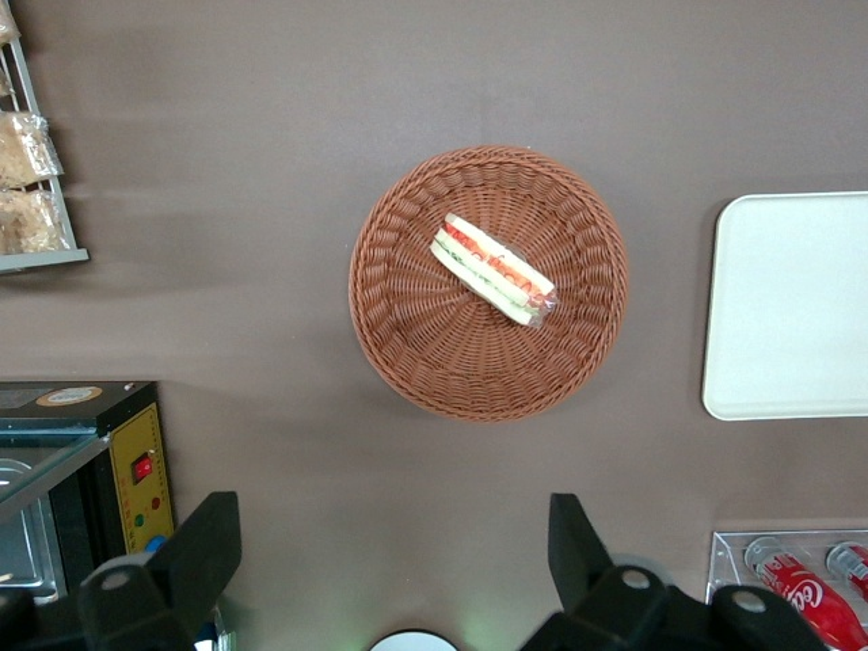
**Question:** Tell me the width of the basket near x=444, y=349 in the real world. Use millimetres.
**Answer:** 288 mm

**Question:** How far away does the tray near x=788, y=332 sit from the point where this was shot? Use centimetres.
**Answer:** 61.6 cm

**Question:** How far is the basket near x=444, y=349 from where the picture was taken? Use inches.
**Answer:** 24.0 in

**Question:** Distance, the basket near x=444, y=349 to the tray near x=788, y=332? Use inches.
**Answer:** 16.0 in

